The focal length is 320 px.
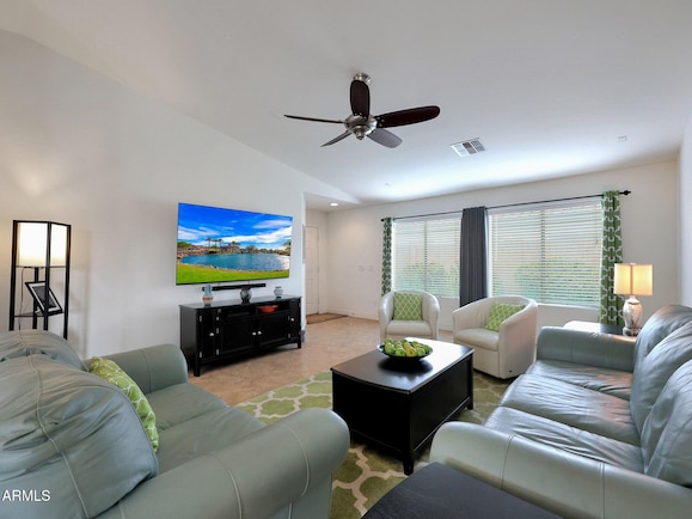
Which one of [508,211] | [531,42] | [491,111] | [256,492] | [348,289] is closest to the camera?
[256,492]

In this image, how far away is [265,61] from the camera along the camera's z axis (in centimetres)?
266

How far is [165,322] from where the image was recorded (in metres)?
3.66

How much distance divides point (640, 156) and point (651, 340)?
308 centimetres

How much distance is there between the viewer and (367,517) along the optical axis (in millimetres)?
766

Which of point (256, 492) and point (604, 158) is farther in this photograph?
point (604, 158)

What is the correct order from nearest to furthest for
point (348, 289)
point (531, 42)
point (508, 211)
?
point (531, 42) → point (508, 211) → point (348, 289)

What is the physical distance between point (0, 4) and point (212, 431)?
3.59m

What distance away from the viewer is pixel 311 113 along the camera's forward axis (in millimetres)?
3272

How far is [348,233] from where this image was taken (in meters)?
6.97

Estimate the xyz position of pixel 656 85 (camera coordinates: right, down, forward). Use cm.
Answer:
(238, -133, 245)

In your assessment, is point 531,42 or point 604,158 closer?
point 531,42

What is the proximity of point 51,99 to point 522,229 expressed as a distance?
18.9 ft

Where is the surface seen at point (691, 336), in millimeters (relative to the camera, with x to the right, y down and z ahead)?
(1458, 325, 1350)

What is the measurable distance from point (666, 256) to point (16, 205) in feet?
22.2

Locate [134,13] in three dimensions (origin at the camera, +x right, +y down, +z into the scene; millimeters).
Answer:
(-1555, -1805, 2355)

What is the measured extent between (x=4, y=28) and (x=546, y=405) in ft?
16.0

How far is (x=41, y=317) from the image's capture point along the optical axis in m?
2.84

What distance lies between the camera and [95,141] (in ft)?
10.4

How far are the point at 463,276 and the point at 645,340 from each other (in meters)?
3.46

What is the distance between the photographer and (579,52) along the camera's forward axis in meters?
2.20

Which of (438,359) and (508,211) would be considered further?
(508,211)

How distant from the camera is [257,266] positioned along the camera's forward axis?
4.45 m
